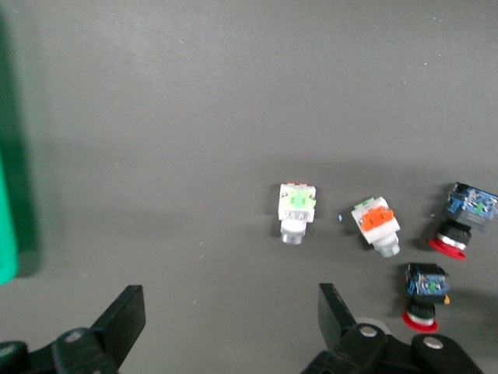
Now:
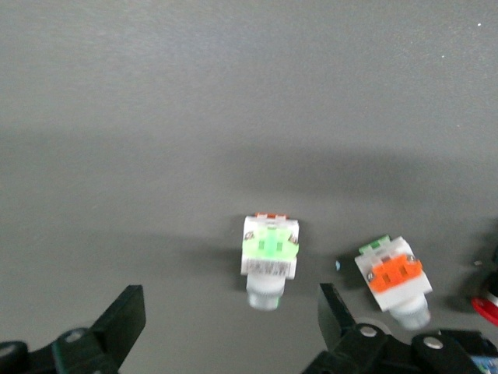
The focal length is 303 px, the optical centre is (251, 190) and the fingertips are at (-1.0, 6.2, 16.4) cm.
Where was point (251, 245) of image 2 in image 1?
[286, 200]
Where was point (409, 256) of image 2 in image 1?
[385, 208]
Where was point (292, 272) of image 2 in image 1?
[311, 218]
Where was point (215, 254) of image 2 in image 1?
[259, 210]
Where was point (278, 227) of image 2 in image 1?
[303, 189]
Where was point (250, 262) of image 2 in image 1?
[284, 211]
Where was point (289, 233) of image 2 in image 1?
[309, 192]
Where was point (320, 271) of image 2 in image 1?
[329, 221]
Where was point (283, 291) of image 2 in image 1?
[305, 231]
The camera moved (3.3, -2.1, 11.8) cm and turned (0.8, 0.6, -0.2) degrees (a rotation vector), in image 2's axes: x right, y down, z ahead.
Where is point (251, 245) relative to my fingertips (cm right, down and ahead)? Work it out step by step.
Same point in image 1: (286, 200)
Lens distortion: small
Without the rotation = (286, 200) rotated by (-0.8, -0.6, 0.2) degrees = (283, 204)
Disparity in y = 204 − 245 = -41 px
Pixels from centre = 204 − 190 = 14 px
Depth = (focal length × move down − pixels from centre × move ahead) / disparity = (303 × (-2.1) − 14 × 11.8) / (-41) = (-636.3 − 165.2) / (-41) = -801.5 / (-41) = 19.5 cm
Right of the camera = (x − centre x) × depth / focal length = (251 − 251) × 19.5 / 303 = 0.0 cm
Down from the camera = (y − centre y) × depth / focal length = (245 − 190) × 19.5 / 303 = 3.5 cm
Offset = (right, down, depth) − fingertips = (0.0, 3.5, 19.5) − (-1.0, 6.2, 16.4) = (1.0, -2.7, 3.1) cm
Between the fingers? no
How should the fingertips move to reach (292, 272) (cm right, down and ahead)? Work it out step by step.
Same point in image 1: (311, 218)
Lens distortion: small
Without the rotation = (311, 218) rotated by (-0.8, -0.6, 0.2) degrees = (308, 222)
Disparity in y = 222 − 272 = -50 px
Pixels from centre = 222 − 190 = 32 px
Depth = (focal length × move down − pixels from centre × move ahead) / disparity = (303 × (-2.1) − 32 × 11.8) / (-50) = (-636.3 − 377.6) / (-50) = -1013.9 / (-50) = 20.3 cm
Right of the camera = (x − centre x) × depth / focal length = (292 − 251) × 20.3 / 303 = 2.7 cm
Down from the camera = (y − centre y) × depth / focal length = (272 − 190) × 20.3 / 303 = 5.5 cm
Offset = (right, down, depth) − fingertips = (2.7, 5.5, 20.3) − (-1.0, 6.2, 16.4) = (3.7, -0.7, 3.9) cm
Between the fingers? no
